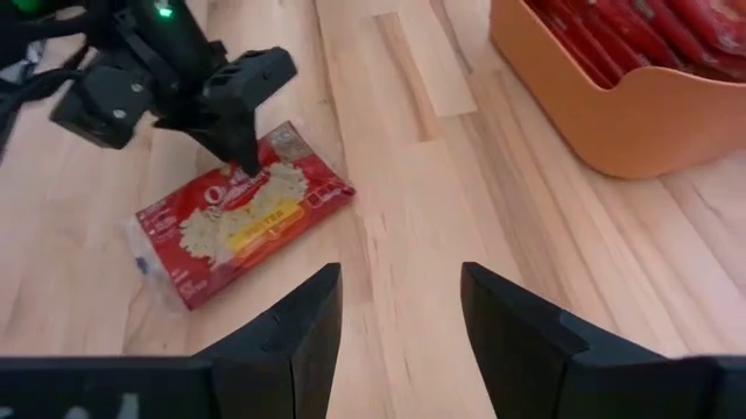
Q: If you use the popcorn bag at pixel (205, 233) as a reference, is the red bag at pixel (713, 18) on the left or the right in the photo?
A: right
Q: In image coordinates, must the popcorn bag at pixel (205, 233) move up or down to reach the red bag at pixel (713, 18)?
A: up
